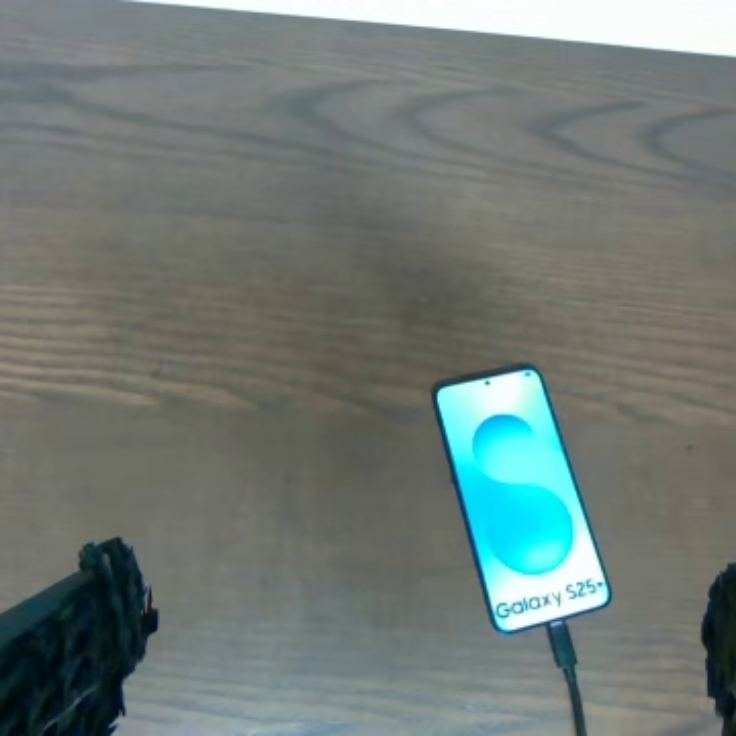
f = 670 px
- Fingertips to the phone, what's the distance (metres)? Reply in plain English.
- 0.334 metres.
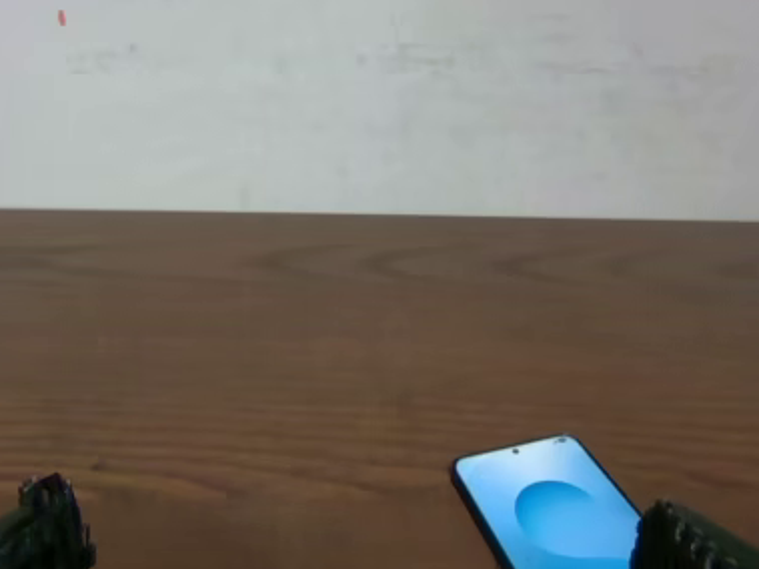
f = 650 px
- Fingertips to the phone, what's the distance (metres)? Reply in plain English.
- 0.240 metres.
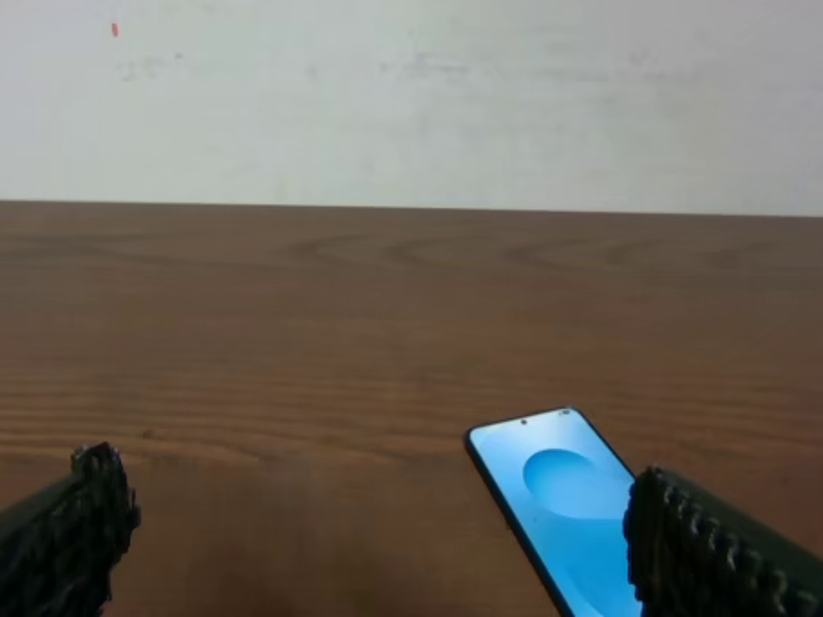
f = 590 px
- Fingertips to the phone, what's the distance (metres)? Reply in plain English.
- 0.241 metres.
